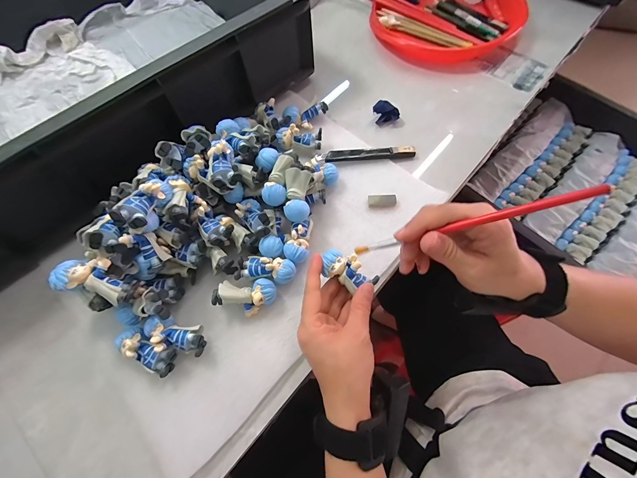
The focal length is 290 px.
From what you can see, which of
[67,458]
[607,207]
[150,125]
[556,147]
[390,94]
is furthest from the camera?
[556,147]

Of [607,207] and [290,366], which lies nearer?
[290,366]

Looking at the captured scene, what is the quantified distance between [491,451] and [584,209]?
52.6 centimetres

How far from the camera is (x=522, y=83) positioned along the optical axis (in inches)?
17.35

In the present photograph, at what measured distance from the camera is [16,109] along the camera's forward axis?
44.5 centimetres

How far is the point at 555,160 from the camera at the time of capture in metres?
0.595

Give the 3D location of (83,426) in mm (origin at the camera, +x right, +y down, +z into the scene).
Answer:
(-227, 181, 280)

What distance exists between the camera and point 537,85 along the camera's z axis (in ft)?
1.436

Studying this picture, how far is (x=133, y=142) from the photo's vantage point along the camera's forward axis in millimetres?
339

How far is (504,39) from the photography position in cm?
47.2

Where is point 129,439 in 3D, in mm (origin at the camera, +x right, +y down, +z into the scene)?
(-178, 189, 273)

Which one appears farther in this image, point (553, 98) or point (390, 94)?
point (553, 98)

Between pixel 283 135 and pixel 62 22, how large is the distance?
458mm

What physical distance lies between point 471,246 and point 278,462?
430 mm

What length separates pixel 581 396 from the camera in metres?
0.217

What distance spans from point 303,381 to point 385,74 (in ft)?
1.471

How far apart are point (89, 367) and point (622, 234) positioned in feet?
2.714

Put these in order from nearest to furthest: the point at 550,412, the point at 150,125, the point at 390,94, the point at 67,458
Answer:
1. the point at 550,412
2. the point at 67,458
3. the point at 150,125
4. the point at 390,94

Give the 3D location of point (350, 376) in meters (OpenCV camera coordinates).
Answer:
(0.026, 0.111, 0.234)

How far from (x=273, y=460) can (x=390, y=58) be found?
65.2 cm

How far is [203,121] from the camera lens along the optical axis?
0.377 metres

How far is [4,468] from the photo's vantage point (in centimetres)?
27.1
